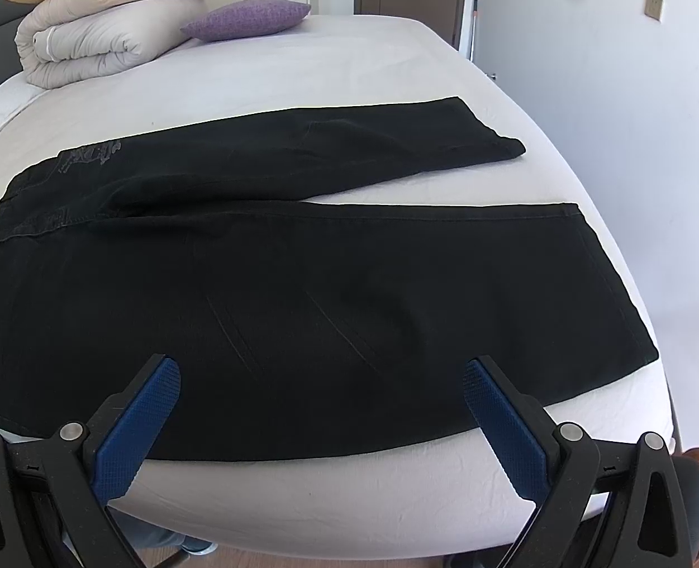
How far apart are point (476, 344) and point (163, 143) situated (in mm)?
440

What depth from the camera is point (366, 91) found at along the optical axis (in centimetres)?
57.6

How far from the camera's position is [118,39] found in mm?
764

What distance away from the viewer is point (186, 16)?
1.036 m

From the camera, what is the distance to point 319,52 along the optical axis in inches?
30.95

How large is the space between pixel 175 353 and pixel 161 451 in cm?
7.1

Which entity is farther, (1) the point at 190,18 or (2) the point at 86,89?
(1) the point at 190,18

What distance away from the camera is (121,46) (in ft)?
2.577

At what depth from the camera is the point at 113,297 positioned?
0.780 ft

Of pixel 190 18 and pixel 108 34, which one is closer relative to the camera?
pixel 108 34

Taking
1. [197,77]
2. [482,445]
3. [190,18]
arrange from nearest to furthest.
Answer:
[482,445]
[197,77]
[190,18]

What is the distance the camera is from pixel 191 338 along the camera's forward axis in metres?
0.221

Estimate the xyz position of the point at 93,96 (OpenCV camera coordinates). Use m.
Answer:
(-0.766, -0.561, 0.689)

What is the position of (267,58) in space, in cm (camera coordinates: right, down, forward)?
(-21.9, -62.6, 77.1)

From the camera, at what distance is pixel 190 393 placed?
19.6 cm

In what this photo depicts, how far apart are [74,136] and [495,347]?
856 mm

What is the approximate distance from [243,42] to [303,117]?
87.9cm

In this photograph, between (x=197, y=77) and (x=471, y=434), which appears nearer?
(x=471, y=434)

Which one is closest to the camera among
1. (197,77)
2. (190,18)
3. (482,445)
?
(482,445)

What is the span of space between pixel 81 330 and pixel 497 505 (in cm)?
33.1

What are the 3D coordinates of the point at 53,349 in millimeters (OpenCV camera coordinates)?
(-242, 59, 197)

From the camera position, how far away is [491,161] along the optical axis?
0.396 metres

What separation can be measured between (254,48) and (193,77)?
0.310 m
